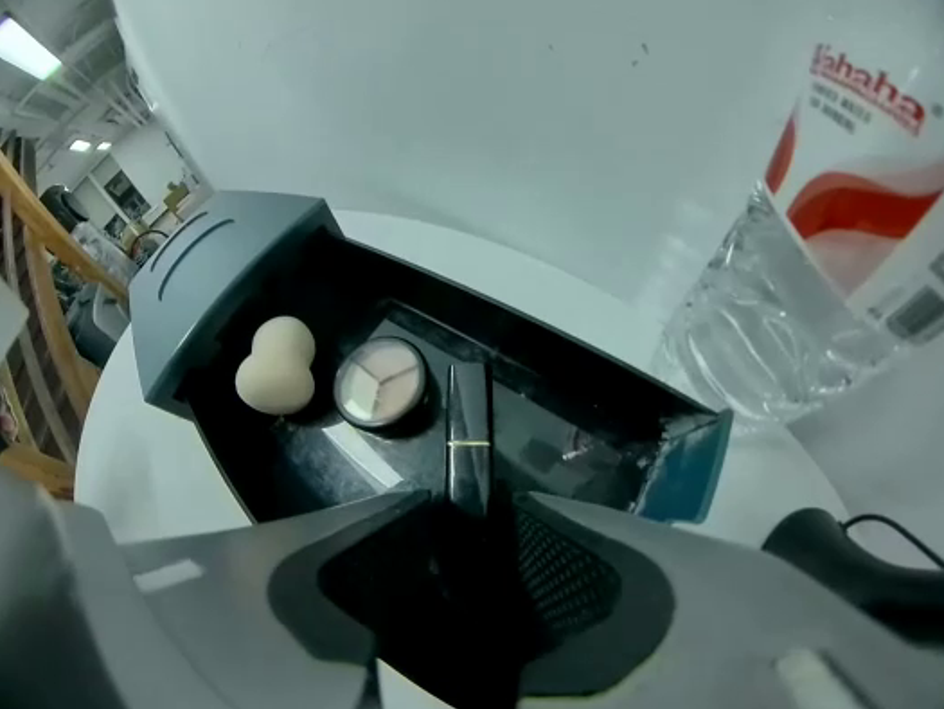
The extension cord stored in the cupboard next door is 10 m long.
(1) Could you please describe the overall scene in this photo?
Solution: A gripper is reaching into an open dark drawer-like container that rests on a white surface and holds a few cosmetic items. A clear plastic bottle with a red and white label stands nearby. A room with ceiling lights and wooden framing can be seen in the background on the left.
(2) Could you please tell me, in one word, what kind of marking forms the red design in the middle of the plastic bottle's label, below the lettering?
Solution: Waves
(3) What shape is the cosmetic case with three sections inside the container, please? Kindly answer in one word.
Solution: Round
(4) What's the actual width across the round compact at (380, 385)?
Solution: Around 4.8 cm.
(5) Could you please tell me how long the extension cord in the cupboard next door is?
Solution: 10 m long
